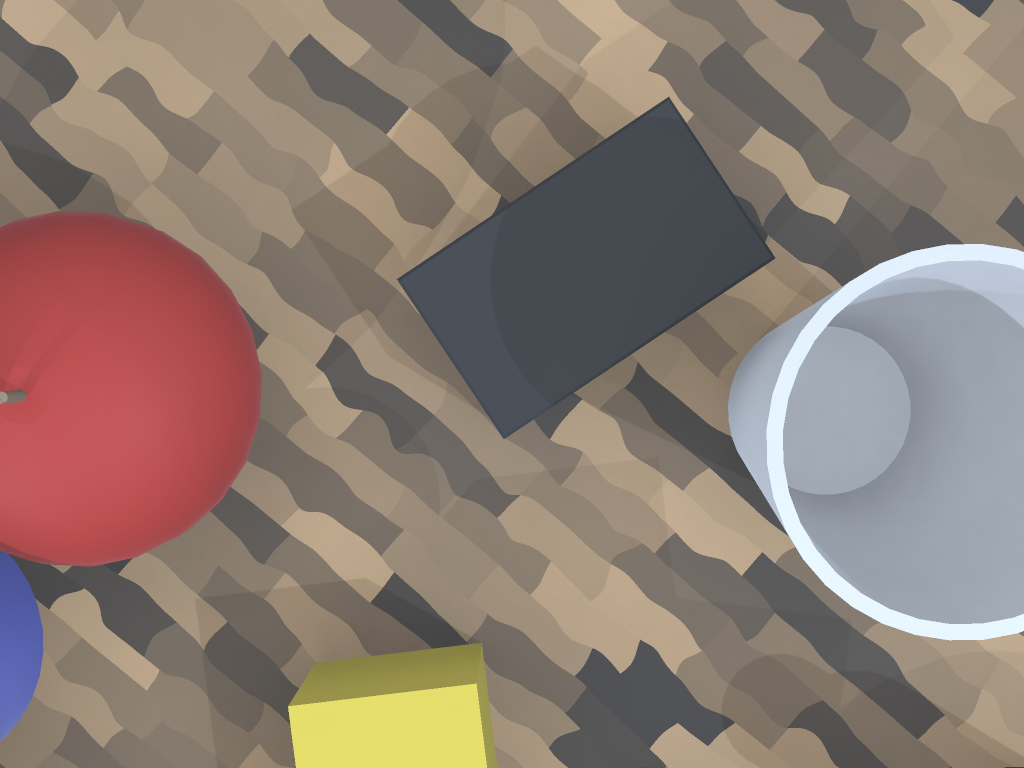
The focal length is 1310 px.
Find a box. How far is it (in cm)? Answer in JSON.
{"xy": [586, 268], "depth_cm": 30.7}
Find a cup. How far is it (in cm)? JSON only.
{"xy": [901, 439], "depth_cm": 34.7}
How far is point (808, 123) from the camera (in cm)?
34.9
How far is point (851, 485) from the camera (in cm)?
34.8
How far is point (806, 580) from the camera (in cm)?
35.3
